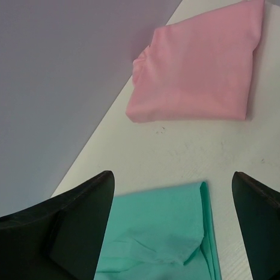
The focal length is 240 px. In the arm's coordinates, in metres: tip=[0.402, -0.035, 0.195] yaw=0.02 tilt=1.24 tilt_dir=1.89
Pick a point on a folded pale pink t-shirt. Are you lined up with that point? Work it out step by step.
Folded pale pink t-shirt: pixel (198, 72)
Spot straight below the gripper: (269, 189)
Offset right in the image ≈ -0.077 m
Offset up in the image ≈ 0.175 m
Image right, in the arm's axes = (cos(yaw), sin(yaw)) = (cos(0.02), sin(0.02)) = (1.000, 0.020)
Image up, in the arm's axes = (-sin(yaw), cos(yaw)) = (-0.020, 1.000)
Move = offset right · image right + offset up · image up = -0.077 · (1.000, 0.020) + 0.175 · (-0.020, 1.000) = (-0.081, 0.173) m
New position = tip + move = (0.402, -0.035) + (-0.081, 0.173) = (0.321, 0.138) m
Distance to move = √((-0.081)² + 0.173²) = 0.191 m
Lined up (within 0.02 m)? 0.191 ≥ 0.02, so no
